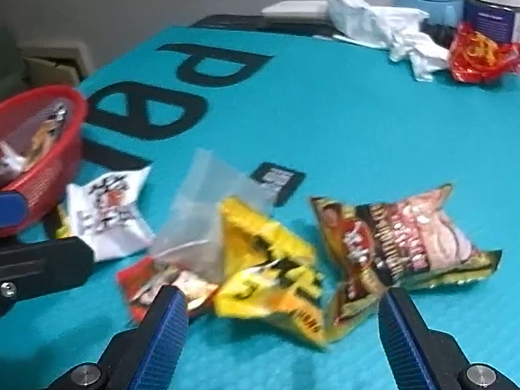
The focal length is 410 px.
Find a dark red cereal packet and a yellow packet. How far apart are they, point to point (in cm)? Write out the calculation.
Dark red cereal packet: at (408, 244), depth ≈ 19.3 cm
Yellow packet: at (271, 283), depth ≈ 17.7 cm
Gap across the image ≈ 6.8 cm
Depth gap = 19.3 - 17.7 = 1.6 cm
Straight-line distance = √(gap across the image² + depth gap²) = √(6.8² + 1.6²) = 7.0 cm
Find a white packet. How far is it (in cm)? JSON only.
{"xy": [106, 217], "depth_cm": 24.9}
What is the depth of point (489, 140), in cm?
30.1
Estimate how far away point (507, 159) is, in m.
0.28
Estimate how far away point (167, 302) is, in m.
0.11
